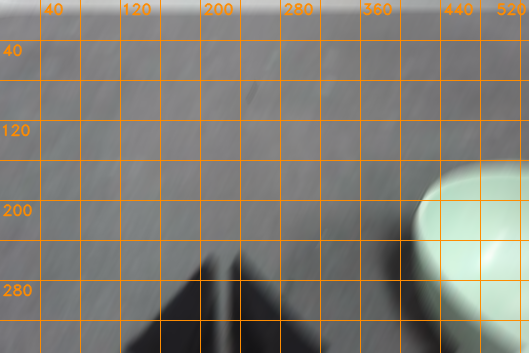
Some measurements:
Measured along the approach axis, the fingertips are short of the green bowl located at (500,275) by 0.124 m.
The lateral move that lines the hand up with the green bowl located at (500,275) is 0.148 m to the right.
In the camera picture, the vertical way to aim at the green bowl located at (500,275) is down.
